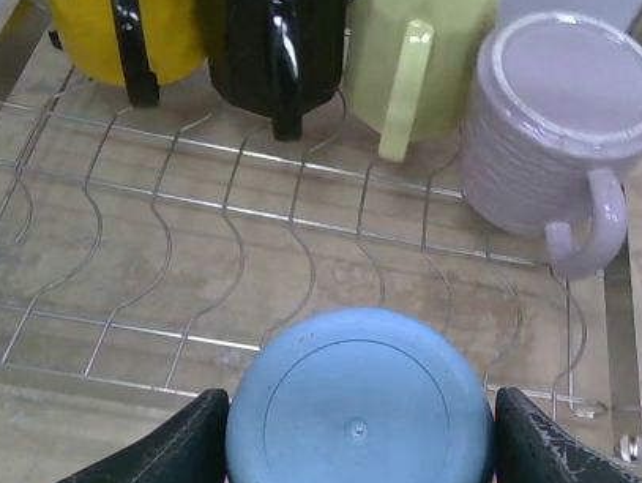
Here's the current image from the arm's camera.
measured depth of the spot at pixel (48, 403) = 34 cm
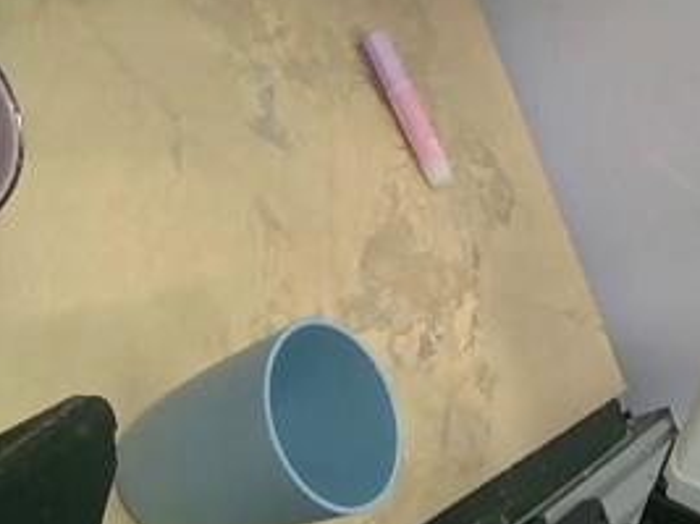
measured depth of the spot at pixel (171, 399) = 43 cm
